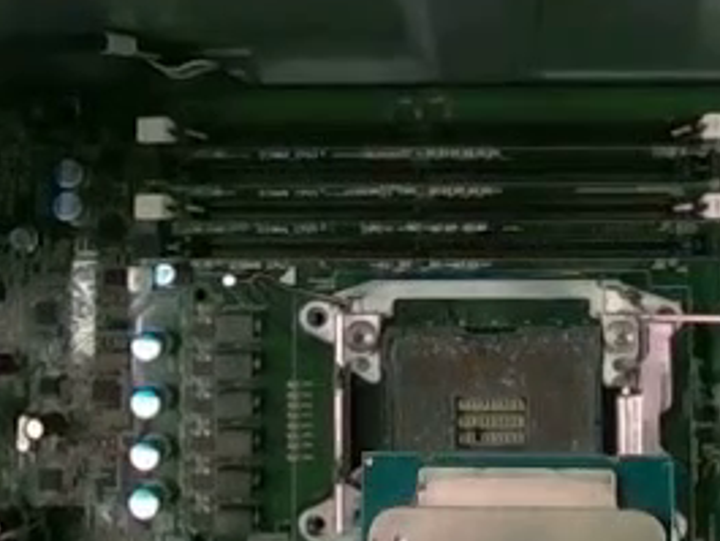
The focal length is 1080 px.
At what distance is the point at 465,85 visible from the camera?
29.2 centimetres

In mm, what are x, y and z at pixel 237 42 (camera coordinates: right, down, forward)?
(-30, -57, 266)

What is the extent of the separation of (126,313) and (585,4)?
0.156m

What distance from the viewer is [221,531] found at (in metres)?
0.294

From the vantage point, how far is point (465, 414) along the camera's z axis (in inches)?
11.41

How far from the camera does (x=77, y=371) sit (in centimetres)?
30.4

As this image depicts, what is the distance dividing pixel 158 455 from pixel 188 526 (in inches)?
0.86

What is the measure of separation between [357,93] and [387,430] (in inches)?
3.59

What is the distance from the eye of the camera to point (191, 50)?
273 millimetres

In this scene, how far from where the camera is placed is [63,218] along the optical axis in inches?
11.66

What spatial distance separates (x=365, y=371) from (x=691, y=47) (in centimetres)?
11.9

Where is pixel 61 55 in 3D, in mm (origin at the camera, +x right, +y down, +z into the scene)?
(-71, -52, 261)

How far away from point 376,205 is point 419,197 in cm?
1.2

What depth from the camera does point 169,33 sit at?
255 mm

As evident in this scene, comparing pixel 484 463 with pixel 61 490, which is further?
pixel 61 490

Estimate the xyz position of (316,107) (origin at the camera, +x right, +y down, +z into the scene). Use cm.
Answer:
(-1.1, -4.5, 29.6)

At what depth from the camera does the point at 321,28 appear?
0.809ft

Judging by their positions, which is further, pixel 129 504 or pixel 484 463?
pixel 129 504

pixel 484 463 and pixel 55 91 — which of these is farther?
pixel 55 91

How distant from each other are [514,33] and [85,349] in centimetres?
14.7

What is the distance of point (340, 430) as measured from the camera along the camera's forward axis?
287 mm
